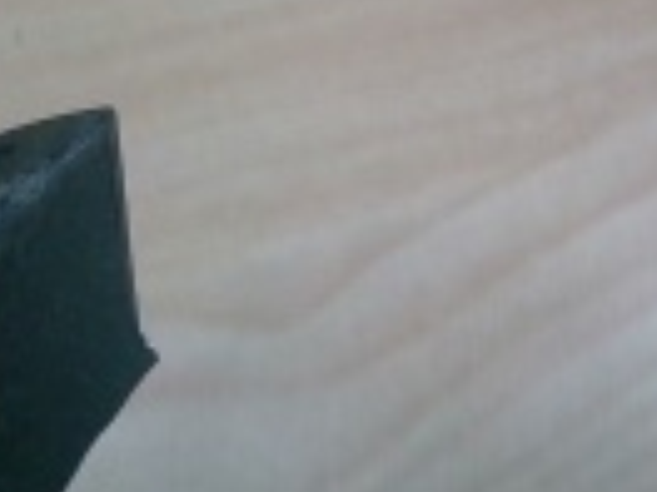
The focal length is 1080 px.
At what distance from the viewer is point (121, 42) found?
0.192m

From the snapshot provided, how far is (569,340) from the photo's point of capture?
0.156m

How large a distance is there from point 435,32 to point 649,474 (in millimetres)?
87

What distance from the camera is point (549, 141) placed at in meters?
0.176

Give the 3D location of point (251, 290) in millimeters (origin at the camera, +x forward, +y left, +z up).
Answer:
(163, 10, -6)

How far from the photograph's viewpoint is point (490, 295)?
0.161 metres

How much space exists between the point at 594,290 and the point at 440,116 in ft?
0.133

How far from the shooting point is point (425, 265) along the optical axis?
0.538ft

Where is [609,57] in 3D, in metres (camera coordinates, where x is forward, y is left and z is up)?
(0.185, -0.050, 0.034)

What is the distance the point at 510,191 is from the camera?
171mm

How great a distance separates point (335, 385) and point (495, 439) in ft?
0.076

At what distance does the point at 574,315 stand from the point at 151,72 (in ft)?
0.270

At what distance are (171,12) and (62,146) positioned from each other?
0.361 feet

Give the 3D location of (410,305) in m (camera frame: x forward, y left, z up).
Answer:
(0.161, -0.013, -0.009)

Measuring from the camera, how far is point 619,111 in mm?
179

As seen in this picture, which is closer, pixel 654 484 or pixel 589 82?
pixel 654 484

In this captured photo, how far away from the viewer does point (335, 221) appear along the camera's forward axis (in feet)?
0.555

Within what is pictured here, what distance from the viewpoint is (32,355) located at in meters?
0.086

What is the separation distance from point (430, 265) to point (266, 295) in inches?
0.96
